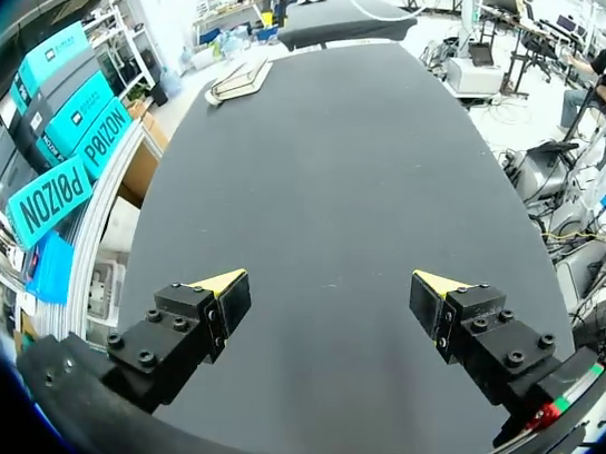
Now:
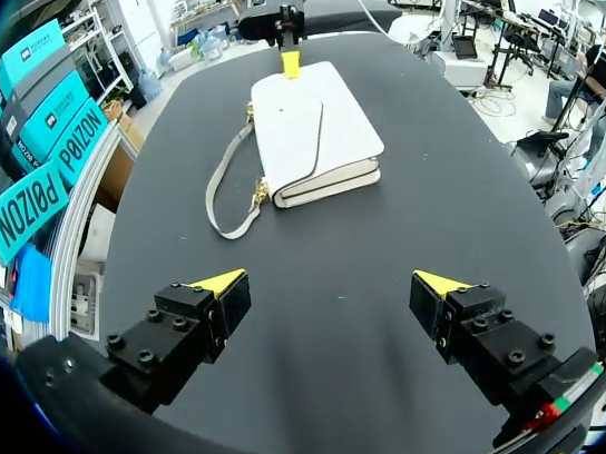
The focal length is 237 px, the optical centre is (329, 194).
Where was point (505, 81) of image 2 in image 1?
[521, 89]
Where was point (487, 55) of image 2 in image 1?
[504, 61]
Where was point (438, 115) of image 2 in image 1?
[437, 128]
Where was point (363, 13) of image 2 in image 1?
[379, 22]
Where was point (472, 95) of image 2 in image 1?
[488, 102]
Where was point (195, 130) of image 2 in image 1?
[216, 135]
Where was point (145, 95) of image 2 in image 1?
[166, 92]
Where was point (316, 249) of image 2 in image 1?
[314, 245]
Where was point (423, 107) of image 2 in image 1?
[424, 120]
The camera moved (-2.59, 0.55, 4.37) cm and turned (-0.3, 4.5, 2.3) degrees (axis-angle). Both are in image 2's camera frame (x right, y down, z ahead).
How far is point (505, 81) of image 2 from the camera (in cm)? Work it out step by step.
Match in image 1: (521, 89)
Lens distortion: too large to triangulate
Estimated depth ≈ 180.5 cm
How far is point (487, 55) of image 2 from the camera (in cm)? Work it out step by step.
Match in image 1: (504, 61)
Lens distortion: too large to triangulate
Estimated depth ≈ 206.7 cm
